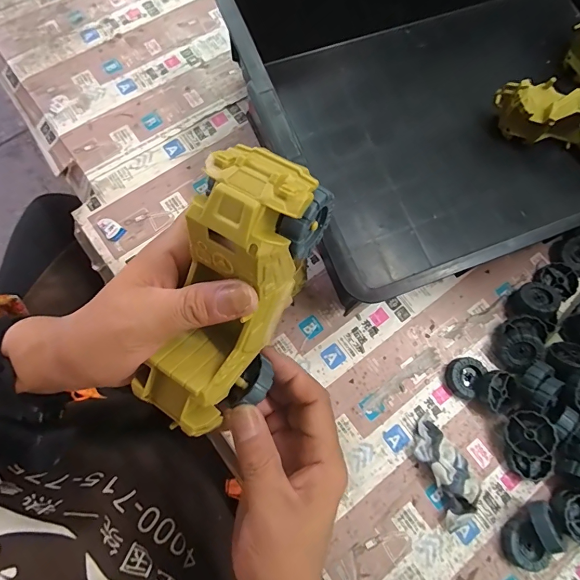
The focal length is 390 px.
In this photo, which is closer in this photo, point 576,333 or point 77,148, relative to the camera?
point 576,333

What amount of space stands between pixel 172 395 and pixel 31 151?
134.8cm

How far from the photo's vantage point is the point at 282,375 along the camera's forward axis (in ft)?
0.871

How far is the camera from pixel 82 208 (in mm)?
409

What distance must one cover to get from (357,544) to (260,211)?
1.032 ft

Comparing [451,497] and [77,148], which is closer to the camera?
[451,497]

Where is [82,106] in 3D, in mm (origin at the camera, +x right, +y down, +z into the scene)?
(-238, -211, 447)

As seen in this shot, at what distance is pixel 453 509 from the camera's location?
1.118ft

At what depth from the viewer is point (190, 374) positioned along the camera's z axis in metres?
0.212

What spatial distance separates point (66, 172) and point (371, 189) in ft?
1.124

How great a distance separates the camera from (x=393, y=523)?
1.132 ft

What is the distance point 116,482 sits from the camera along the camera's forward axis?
0.310 m

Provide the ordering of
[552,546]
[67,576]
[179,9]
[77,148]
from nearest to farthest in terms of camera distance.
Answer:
[67,576] < [552,546] < [77,148] < [179,9]

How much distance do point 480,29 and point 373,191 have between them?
0.277 meters

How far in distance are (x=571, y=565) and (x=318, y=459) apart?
286mm

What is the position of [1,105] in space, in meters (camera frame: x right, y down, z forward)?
(-0.947, -0.606, 1.273)

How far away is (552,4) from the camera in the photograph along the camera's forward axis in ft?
1.653

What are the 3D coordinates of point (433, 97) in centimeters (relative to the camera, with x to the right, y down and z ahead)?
(17.3, -23.2, 46.7)

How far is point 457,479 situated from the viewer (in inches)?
13.39

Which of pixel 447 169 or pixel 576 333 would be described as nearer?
pixel 576 333

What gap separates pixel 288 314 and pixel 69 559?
0.812ft

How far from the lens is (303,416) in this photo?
258mm

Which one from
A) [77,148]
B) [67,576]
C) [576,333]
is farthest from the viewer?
[77,148]
